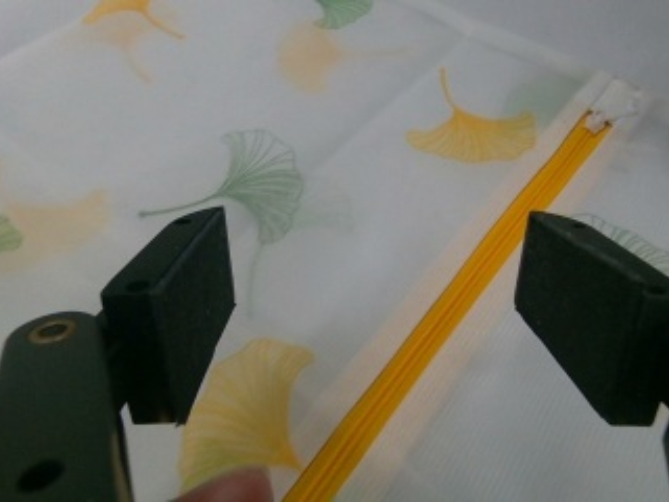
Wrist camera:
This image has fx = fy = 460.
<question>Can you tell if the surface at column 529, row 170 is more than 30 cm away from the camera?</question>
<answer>no</answer>
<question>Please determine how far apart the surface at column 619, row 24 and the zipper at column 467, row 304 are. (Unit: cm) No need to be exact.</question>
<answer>approx. 19 cm</answer>
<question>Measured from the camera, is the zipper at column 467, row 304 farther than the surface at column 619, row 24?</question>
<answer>no</answer>
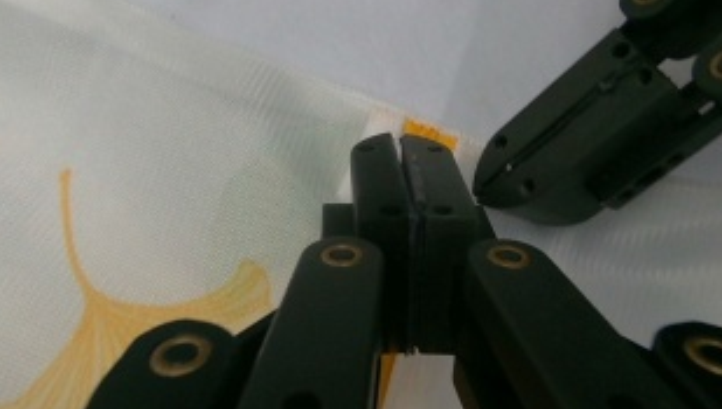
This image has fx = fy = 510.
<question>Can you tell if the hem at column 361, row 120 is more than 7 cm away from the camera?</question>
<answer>yes</answer>
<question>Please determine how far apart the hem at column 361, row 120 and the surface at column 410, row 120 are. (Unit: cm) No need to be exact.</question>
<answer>approx. 1 cm</answer>
